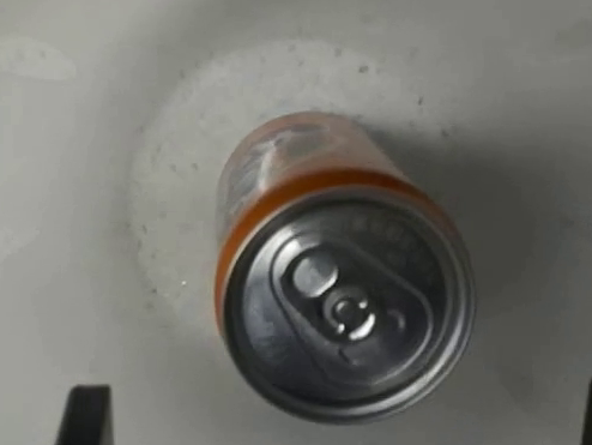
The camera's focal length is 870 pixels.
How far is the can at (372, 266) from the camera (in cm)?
17.3
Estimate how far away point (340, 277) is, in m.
0.178
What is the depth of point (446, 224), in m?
0.173
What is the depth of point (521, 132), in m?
0.273
